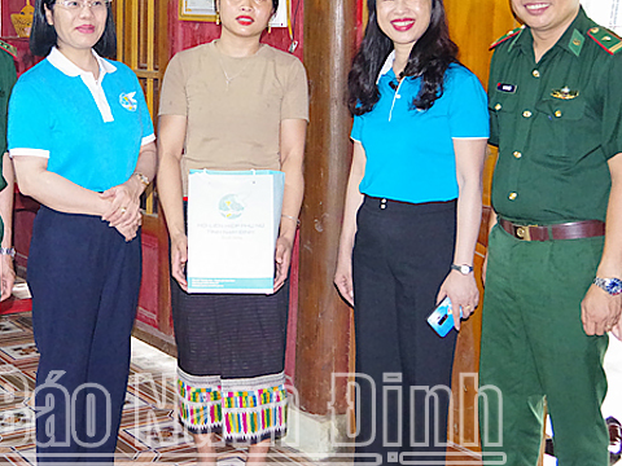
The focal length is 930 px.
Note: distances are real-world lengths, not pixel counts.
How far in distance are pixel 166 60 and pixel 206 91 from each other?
1505 mm

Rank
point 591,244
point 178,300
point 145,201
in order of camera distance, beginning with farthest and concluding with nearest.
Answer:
point 145,201
point 178,300
point 591,244

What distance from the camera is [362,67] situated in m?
2.69

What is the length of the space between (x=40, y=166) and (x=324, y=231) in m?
1.05

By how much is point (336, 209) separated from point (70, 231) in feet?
3.14

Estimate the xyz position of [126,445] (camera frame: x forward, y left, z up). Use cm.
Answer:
(342, 68, -79)

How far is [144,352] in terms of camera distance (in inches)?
180

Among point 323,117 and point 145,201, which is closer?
point 323,117

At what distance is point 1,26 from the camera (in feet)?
18.4

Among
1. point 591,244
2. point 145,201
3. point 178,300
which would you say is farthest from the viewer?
point 145,201

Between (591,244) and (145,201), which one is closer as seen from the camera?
(591,244)

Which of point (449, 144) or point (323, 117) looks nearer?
point (449, 144)

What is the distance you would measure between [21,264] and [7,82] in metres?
3.02

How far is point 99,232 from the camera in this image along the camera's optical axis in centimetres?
266

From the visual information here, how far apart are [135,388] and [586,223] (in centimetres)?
229

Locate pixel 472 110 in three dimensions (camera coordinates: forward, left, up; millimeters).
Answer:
(2521, -429, 329)

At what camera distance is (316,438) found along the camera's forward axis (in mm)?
3377

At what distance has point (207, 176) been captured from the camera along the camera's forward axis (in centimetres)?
268

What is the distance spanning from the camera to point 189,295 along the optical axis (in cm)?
280

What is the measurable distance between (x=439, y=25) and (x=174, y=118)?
817mm

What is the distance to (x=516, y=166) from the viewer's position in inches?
96.9

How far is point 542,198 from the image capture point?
2.41 metres

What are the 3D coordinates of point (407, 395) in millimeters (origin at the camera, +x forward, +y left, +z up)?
(2760, -277, -471)
